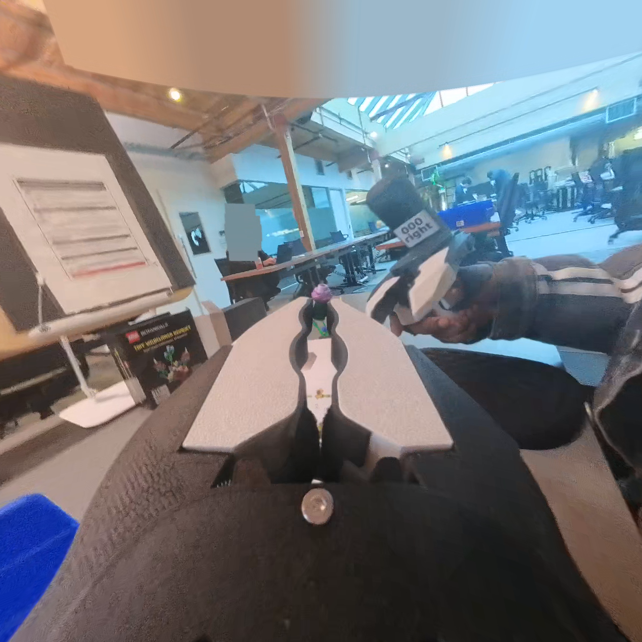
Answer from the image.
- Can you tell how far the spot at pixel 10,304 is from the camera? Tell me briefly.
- About 38.7 centimetres.
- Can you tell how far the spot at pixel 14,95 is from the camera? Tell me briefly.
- About 45.5 centimetres.
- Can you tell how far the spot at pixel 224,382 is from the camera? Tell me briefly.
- About 8.0 centimetres.
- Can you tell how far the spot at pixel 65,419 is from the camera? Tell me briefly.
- About 46.1 centimetres.
